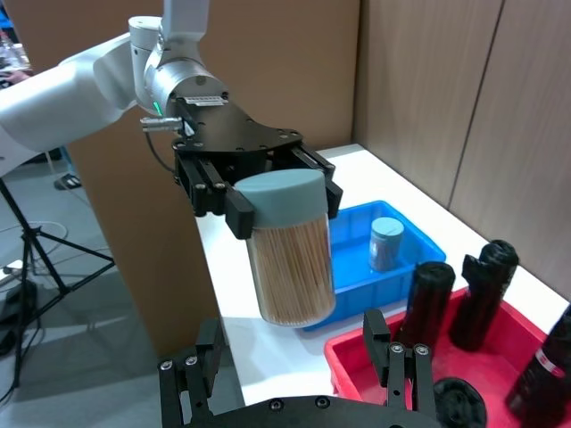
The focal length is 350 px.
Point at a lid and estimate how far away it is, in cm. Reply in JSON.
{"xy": [288, 198], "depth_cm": 17.6}
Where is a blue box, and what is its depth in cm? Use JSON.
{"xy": [363, 289], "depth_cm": 49.2}
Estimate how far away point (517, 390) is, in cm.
38.9
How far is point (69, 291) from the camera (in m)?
1.368
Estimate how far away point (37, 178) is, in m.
2.319
